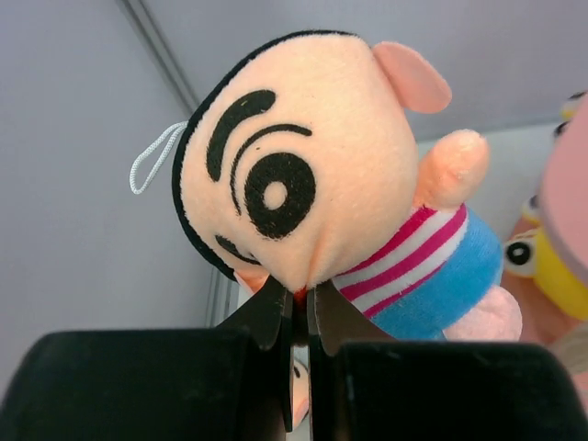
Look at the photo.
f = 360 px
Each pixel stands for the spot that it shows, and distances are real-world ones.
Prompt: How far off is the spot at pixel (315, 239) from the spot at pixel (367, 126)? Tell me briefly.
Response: Straight line: 3.4 cm.

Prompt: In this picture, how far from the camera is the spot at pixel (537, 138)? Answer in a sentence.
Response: The spot at pixel (537, 138) sits about 68.6 cm away.

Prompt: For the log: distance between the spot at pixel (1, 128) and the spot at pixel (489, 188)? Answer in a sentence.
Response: They're about 70.7 cm apart.

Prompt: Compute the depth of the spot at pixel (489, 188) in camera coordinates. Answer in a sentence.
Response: I'd say 65.2 cm.

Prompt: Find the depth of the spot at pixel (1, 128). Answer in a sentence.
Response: Its depth is about 34.1 cm.

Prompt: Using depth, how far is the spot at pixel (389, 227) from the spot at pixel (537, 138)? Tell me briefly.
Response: About 74.0 cm apart.

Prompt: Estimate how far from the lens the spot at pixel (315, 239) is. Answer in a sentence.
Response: It's roughly 10.1 cm from the lens.

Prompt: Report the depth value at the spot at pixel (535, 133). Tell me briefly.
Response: Approximately 69.3 cm.

